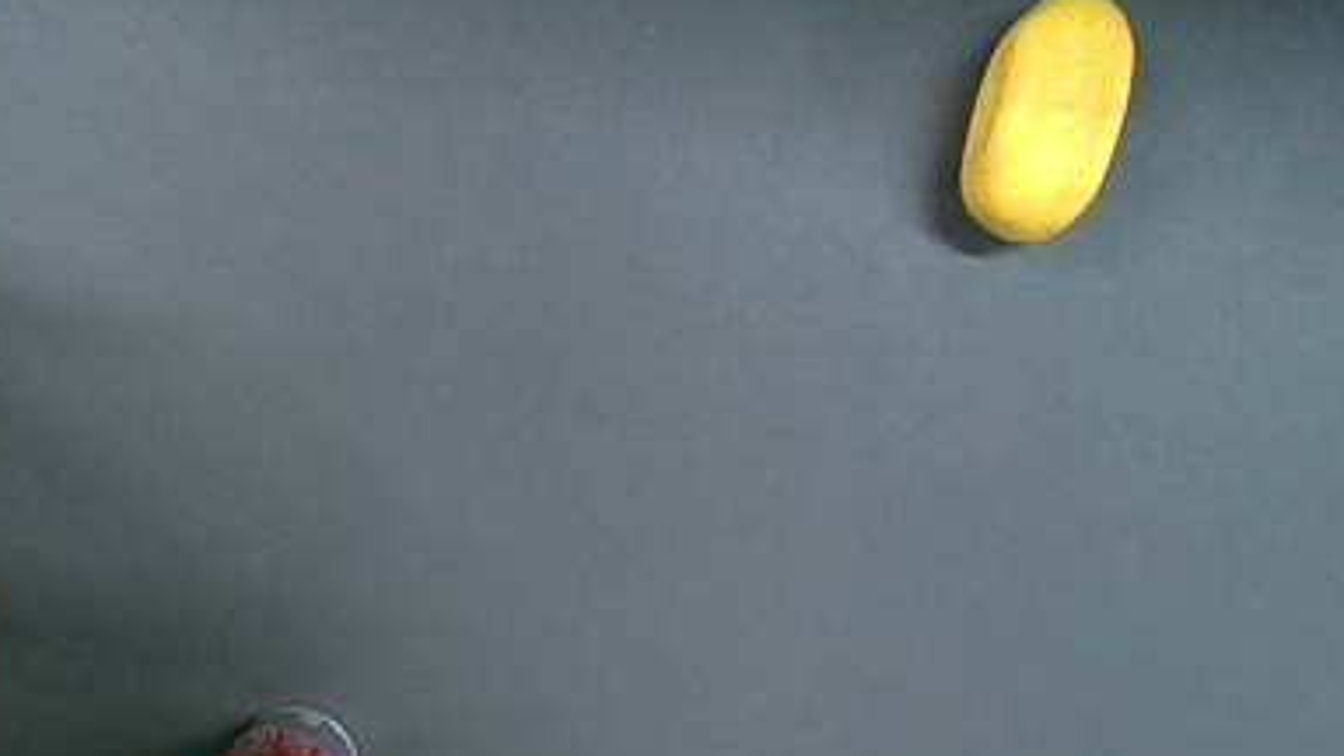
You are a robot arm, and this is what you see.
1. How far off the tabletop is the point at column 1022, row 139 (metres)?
0.045 m
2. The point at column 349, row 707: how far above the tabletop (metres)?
0.000 m
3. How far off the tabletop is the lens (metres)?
0.543 m
